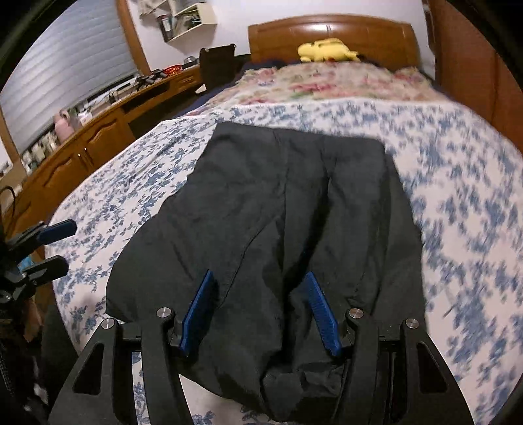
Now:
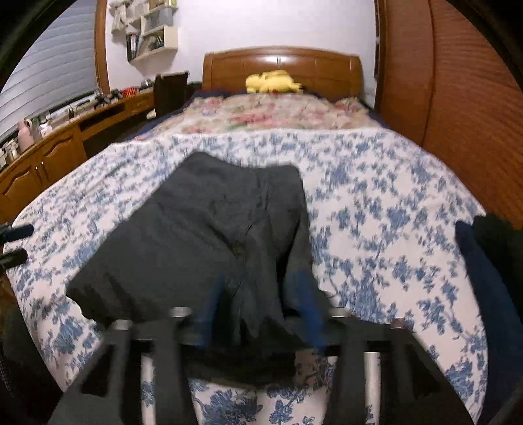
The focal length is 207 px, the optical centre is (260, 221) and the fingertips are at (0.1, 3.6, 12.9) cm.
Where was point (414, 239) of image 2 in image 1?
[509, 241]
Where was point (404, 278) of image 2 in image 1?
[503, 288]
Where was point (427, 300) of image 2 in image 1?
[517, 315]
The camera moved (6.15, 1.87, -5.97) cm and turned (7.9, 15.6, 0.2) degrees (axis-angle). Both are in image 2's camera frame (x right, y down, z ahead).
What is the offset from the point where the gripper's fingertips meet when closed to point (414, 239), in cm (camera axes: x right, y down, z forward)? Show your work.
Match in image 1: (509, 241)
Lens distortion: too large to triangulate
Estimated depth ~ 24.6 cm
Right of the camera ~ 23.0 cm
Down from the camera ~ 2.7 cm
Offset = (right, down, depth) - fingertips = (23.0, 2.7, 24.6) - (0.1, 3.6, 12.9) = (22.9, -0.9, 11.7) cm
Between the fingers? no
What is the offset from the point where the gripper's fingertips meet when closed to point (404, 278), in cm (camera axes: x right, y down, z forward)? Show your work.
Match in image 1: (503, 288)
Lens distortion: too large to triangulate
Estimated depth ~ 20.1 cm
Right of the camera ~ 17.6 cm
Down from the camera ~ 6.9 cm
Offset = (right, down, depth) - fingertips = (17.6, 6.9, 20.1) - (0.1, 3.6, 12.9) = (17.5, 3.3, 7.2) cm
Between the fingers? no
